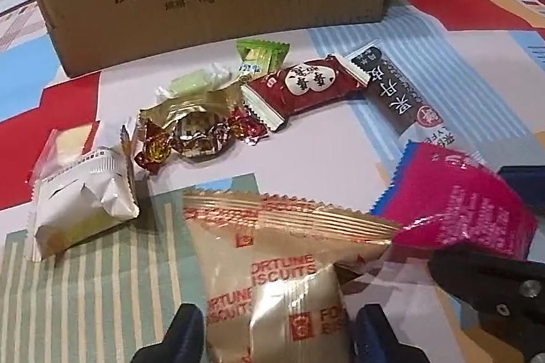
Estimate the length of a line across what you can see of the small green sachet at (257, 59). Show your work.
Actual span ≈ 2.5 cm
Endpoints: (240, 59), (284, 59)
Span in the image = 284 − 240 = 44 px
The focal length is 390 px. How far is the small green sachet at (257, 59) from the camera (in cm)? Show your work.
Distance from the camera = focal length × actual span ÷ span in the image = 390 × 2.5 ÷ 44 = 22.2 cm
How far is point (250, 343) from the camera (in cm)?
9.1
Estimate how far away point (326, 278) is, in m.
0.097
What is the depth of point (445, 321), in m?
0.128
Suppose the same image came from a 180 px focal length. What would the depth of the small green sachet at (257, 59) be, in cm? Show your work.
Distance from the camera = focal length × actual span ÷ span in the image = 180 × 2.5 ÷ 44 = 10.2 cm
